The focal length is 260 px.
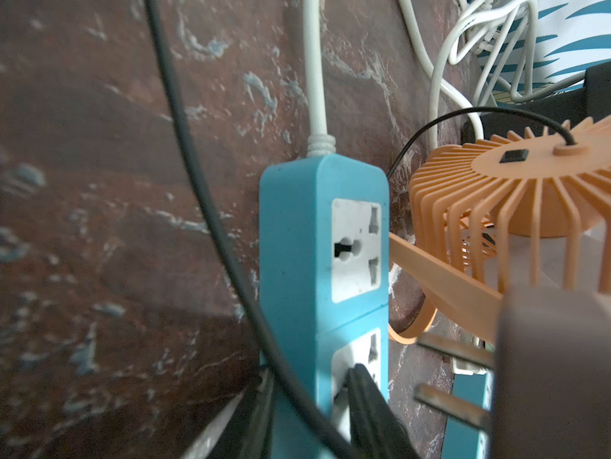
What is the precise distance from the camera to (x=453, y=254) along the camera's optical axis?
0.110 metres

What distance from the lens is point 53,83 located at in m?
0.061

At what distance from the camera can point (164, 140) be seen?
0.255ft

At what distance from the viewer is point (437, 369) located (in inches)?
10.11

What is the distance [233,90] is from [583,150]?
0.145 metres

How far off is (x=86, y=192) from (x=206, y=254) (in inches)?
1.38

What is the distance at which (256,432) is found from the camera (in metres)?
0.065

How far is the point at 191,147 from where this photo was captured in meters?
0.083

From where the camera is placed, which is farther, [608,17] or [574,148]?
[608,17]

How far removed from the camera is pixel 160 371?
3.06 inches

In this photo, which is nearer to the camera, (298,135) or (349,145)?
(298,135)

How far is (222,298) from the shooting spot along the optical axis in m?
0.091

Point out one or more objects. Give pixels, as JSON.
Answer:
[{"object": "beige plug", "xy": [579, 378]}]

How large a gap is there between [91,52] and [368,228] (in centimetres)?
9.6

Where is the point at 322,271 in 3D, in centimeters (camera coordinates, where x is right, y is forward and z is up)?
(0.6, 8.2, -1.3)

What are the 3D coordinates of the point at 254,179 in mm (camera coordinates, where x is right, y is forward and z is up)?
(-20, 100, 18)

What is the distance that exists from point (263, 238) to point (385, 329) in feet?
0.209

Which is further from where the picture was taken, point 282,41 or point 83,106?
point 282,41
